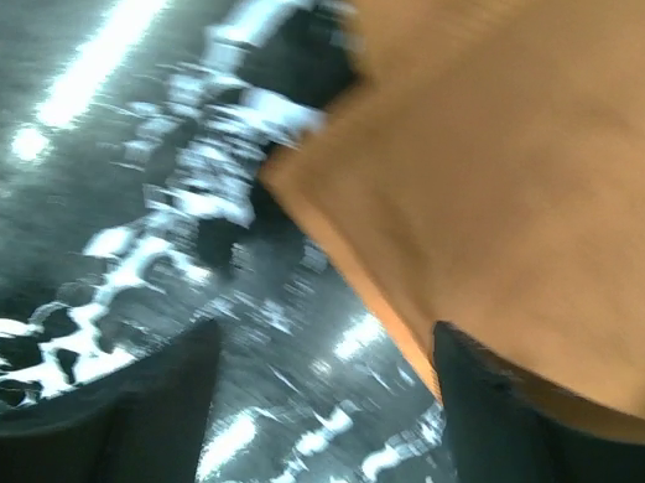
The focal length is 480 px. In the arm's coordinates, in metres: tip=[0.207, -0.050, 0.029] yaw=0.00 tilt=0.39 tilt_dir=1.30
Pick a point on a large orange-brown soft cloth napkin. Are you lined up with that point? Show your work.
Large orange-brown soft cloth napkin: at (519, 181)
Going straight down, the gripper lands at: (322, 292)
Gap right in the picture ≈ 0.065 m
Gap up in the picture ≈ 0.040 m
Picture right, in the arm's axes = (cos(yaw), sin(yaw)) = (cos(0.00), sin(0.00)) = (1.000, 0.000)
Picture up, in the arm's axes = (-sin(yaw), cos(yaw)) = (0.000, 1.000)
Move = gap right · picture right + gap up · picture up = 0.065 · (1.000, 0.000) + 0.040 · (0.000, 1.000) = (0.065, 0.040) m
New position = tip + move = (0.207, -0.050) + (0.065, 0.040) = (0.272, -0.010) m
Distance to move = √(0.065² + 0.040²) = 0.076 m
Lined up (within 0.02 m)? 0.076 ≥ 0.02, so no
